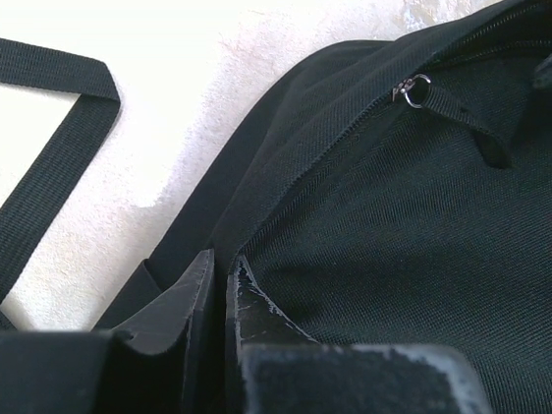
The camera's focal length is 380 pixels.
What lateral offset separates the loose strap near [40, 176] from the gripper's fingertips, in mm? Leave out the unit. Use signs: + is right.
-103
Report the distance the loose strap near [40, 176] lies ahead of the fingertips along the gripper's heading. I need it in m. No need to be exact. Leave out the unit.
0.07
